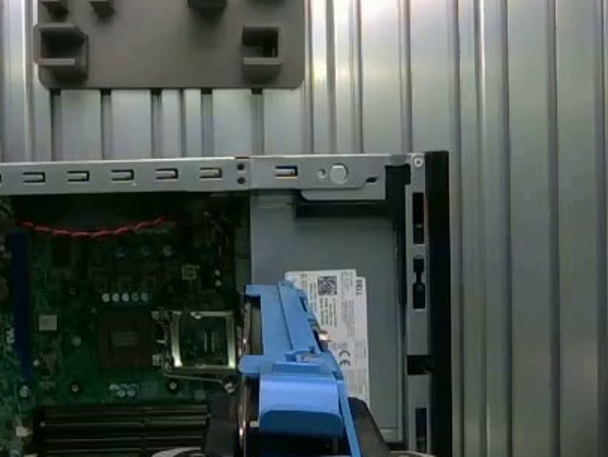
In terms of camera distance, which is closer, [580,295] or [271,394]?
[271,394]

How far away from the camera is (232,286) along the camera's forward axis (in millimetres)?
450

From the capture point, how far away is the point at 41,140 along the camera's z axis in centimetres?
44.2

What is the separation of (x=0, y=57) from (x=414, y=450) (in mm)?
401

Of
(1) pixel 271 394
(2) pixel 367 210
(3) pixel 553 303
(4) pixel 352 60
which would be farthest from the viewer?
(3) pixel 553 303

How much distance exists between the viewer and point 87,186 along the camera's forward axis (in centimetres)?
28.4

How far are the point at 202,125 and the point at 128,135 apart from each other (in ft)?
0.193

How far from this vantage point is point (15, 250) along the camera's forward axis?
0.428 metres

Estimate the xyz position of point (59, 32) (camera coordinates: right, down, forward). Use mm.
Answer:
(-175, -141, 402)

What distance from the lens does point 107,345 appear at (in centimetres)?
44.2

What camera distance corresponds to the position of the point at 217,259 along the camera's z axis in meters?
0.448

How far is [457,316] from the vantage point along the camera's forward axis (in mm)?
489

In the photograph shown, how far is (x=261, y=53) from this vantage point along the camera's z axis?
43.8 cm

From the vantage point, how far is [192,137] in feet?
1.488

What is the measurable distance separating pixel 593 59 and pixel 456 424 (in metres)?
0.314

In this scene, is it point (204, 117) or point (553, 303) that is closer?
point (204, 117)

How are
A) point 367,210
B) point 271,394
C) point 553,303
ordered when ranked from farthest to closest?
point 553,303, point 367,210, point 271,394

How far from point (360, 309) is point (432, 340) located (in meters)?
0.039

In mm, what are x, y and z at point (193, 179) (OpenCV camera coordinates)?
(-55, -25, 290)

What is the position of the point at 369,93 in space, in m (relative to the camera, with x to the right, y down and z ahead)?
(0.051, -0.107, 0.470)

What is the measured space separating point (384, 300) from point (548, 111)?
0.862ft

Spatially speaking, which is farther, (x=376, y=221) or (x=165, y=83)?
(x=165, y=83)

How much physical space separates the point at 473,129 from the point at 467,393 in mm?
211
